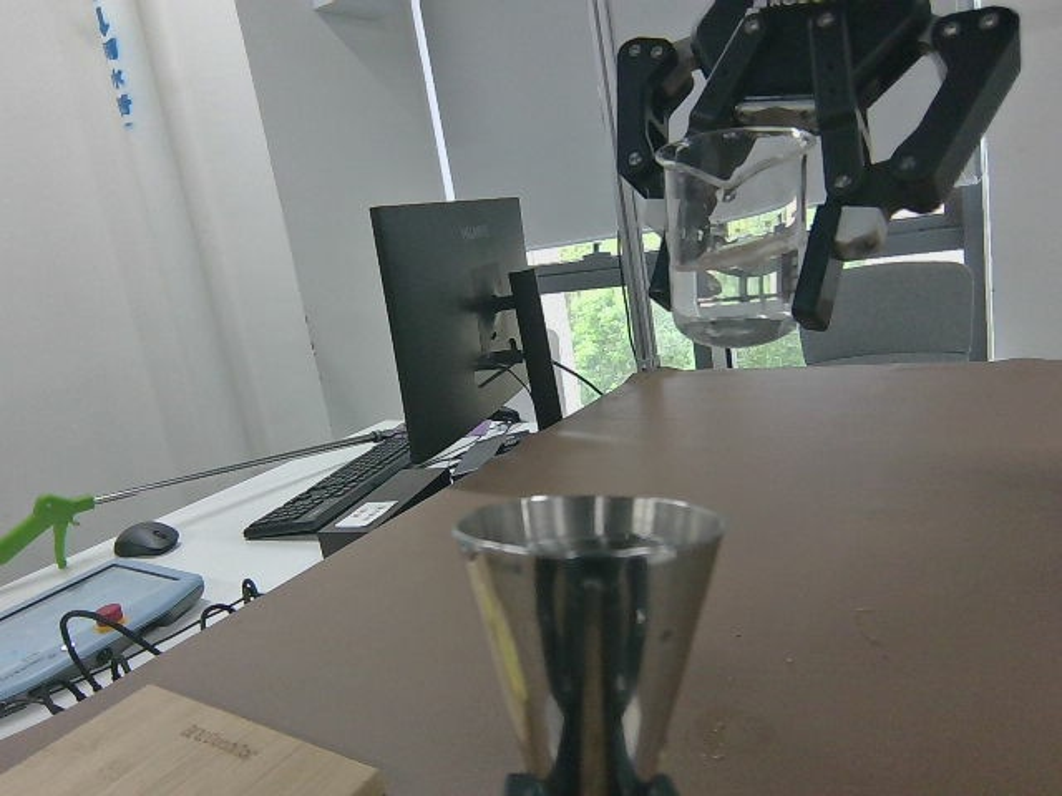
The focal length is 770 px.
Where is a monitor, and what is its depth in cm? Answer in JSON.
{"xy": [467, 322], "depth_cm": 110.3}
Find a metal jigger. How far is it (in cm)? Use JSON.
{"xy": [588, 584], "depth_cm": 11.2}
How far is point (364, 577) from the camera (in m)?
0.732
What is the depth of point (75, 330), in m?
2.498
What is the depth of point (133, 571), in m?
1.045
